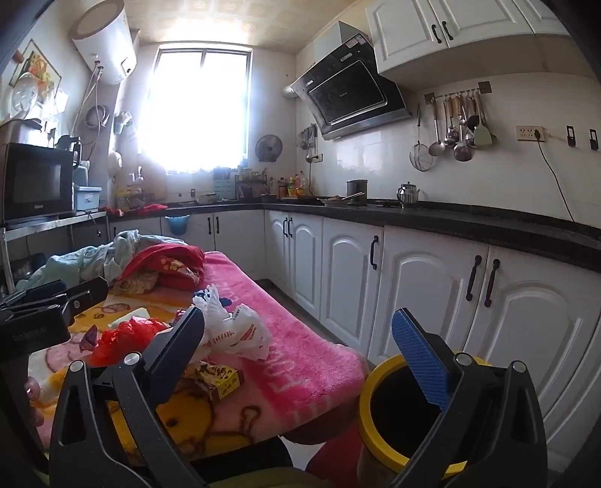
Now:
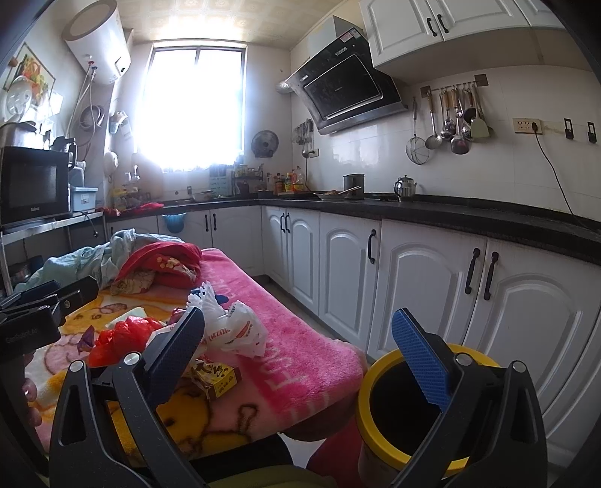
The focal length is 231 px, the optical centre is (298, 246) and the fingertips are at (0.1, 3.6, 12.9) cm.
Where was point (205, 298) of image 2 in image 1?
[211, 300]
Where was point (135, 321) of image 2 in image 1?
[139, 322]
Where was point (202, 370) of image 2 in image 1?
[205, 372]
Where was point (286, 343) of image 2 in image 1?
[289, 346]
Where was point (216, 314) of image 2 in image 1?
[220, 317]
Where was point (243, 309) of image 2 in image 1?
[247, 312]
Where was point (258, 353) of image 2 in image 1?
[261, 356]
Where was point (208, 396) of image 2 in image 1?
[211, 397]
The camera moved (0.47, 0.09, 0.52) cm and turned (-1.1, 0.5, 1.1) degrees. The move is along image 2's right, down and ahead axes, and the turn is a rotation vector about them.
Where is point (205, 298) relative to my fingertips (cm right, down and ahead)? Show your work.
Same point in image 1: (211, 300)
Lens distortion: small
With the camera's turn undone = (211, 300) rotated by (1.1, -0.5, -1.1) degrees = (210, 297)
Shift in x = 210 − 205 = 5 px, too small to triangulate
Estimated depth ≈ 27.6 cm
Right of the camera ≈ -12.0 cm
Down from the camera ≈ 6.7 cm
From the fingertips = (right, down, depth) − fingertips = (-12.0, 6.7, 27.6) − (0.1, 3.6, 12.9) = (-12.1, 3.1, 14.7) cm
Would closing now pinch that exact spot? no
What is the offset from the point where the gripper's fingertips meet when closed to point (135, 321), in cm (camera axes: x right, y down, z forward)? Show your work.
Same point in image 1: (139, 322)
Lens distortion: too large to triangulate
Estimated depth ≈ 25.1 cm
Right of the camera ≈ -22.8 cm
Down from the camera ≈ 10.5 cm
From the fingertips = (right, down, depth) − fingertips = (-22.8, 10.5, 25.1) − (0.1, 3.6, 12.9) = (-22.9, 6.9, 12.2) cm
Would closing now pinch that exact spot? no
